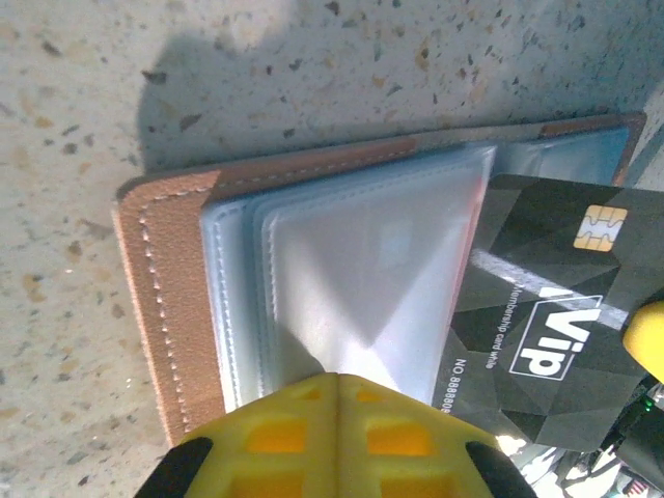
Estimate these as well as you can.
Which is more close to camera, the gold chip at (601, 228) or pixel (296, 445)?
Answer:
Pixel (296, 445)
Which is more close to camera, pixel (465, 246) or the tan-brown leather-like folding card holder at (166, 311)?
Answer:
The tan-brown leather-like folding card holder at (166, 311)
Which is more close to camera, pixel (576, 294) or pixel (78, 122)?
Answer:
Pixel (78, 122)
